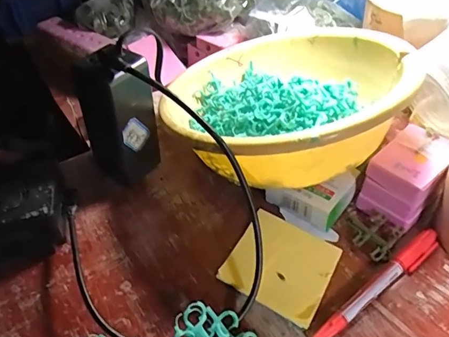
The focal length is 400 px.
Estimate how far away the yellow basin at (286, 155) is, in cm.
38.8
